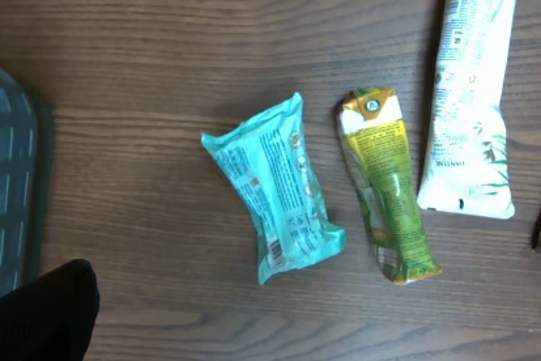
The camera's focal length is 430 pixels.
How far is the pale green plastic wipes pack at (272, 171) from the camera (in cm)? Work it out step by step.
True size ≈ 12.1 cm
Edges: (251, 119), (311, 265)
Apparent size = √((311 − 251)² + (265 − 119)²) = 158 px
Depth = focal length × true size / apparent size = 430 × 12.1 / 158 = 32.9 cm
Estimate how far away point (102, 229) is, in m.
0.351
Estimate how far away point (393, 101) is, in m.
0.292
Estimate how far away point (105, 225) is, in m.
0.351
